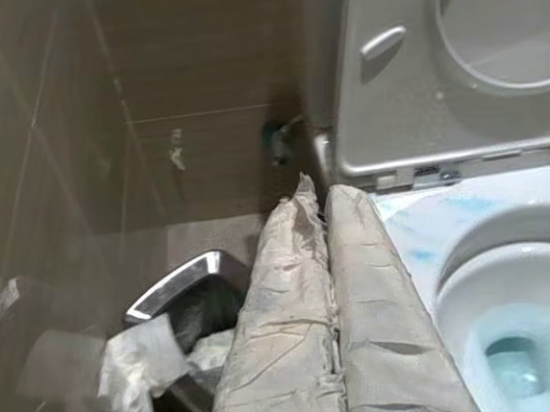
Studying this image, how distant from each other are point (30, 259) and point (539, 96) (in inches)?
20.94

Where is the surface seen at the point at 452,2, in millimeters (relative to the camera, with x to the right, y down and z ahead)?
(174, -200, 626)

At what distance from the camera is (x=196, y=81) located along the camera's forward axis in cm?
100.5

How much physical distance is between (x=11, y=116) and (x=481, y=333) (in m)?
0.586

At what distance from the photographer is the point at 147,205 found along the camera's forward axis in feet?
3.671

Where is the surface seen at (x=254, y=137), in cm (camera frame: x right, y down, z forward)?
(-3.8, -12.0, 110.7)

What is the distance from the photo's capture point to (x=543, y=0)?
641 millimetres

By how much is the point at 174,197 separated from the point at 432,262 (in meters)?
0.663

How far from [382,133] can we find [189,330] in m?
0.411

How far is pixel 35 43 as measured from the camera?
2.009 feet

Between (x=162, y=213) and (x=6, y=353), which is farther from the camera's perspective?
(x=162, y=213)

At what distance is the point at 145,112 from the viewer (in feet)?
3.423

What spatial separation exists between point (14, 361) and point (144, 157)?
691mm

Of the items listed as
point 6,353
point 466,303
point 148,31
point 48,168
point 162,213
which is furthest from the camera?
point 162,213

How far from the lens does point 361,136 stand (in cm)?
66.4

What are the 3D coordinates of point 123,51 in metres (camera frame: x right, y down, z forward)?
(-0.231, -0.234, 0.950)

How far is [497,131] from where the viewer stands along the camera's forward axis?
684mm

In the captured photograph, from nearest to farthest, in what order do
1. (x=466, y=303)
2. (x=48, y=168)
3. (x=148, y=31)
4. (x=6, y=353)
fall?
(x=6, y=353) → (x=48, y=168) → (x=466, y=303) → (x=148, y=31)

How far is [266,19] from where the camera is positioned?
0.932 m

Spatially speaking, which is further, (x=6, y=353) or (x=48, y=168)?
(x=48, y=168)

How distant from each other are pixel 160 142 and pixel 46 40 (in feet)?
1.475

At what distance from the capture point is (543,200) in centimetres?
69.7
